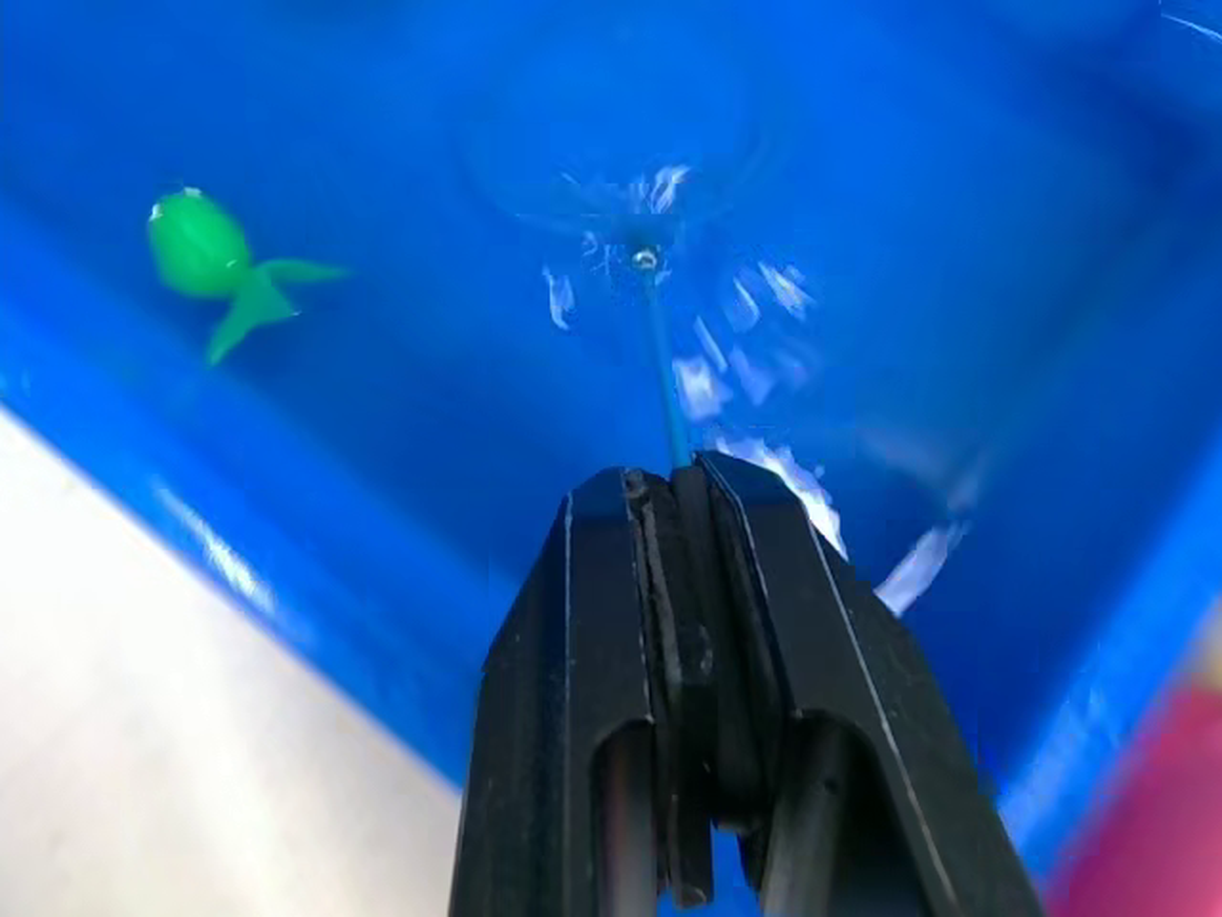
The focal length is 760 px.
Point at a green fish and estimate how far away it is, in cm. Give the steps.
Location: (201, 253)
Opposite edges: (200, 192), (280, 320)
Size in the image = sqrt((280 - 200)^2 + (320 - 192)^2) = 151 px
True size: about 3.1 cm
Depth = focal length * true size / size in the image = 760 * 3.1 / 151 = 15.6 cm
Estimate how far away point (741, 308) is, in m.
0.163
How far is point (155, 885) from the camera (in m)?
0.164
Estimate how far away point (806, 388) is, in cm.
16.1
